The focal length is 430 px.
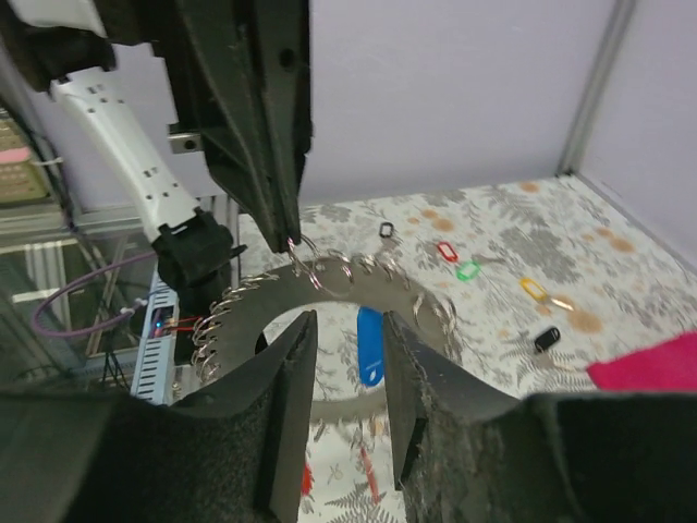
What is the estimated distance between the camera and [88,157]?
735 mm

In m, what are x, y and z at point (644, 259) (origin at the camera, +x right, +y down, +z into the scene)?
(0.481, -0.011, 0.696)

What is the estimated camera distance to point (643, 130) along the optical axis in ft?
2.499

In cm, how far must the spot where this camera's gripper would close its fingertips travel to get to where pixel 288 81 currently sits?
10.8

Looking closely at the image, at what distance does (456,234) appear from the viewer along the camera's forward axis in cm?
74.3

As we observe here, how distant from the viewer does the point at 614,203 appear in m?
0.827

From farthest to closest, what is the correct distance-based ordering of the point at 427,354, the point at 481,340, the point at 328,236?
1. the point at 328,236
2. the point at 481,340
3. the point at 427,354

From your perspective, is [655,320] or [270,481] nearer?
[270,481]

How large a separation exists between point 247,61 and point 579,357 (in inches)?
21.25

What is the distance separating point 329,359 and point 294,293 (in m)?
0.357

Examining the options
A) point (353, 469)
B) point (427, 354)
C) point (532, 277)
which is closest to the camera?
point (427, 354)

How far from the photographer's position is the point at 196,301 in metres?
0.565

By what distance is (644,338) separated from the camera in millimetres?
570

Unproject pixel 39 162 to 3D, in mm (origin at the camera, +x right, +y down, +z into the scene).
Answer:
(-523, -173, 704)

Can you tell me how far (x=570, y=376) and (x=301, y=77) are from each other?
0.495 metres

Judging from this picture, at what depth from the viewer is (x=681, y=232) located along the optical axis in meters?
0.718

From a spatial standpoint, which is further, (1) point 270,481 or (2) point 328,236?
(2) point 328,236

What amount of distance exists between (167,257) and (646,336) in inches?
24.84

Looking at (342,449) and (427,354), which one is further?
(342,449)

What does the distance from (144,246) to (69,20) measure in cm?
45.5

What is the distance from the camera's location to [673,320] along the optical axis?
594 millimetres

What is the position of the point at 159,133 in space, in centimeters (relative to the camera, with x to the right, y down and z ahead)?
(-33.4, -23.1, 73.4)

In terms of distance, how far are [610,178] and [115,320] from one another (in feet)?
3.036

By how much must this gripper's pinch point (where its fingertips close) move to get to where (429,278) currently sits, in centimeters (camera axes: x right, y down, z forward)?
(12.0, 0.0, 51.0)

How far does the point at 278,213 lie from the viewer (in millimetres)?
185

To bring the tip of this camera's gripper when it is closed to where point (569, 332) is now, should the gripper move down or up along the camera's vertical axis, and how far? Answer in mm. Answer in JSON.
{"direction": "down", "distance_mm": 72}

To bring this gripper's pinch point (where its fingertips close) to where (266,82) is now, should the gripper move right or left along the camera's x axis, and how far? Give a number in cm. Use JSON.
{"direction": "left", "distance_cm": 3.5}
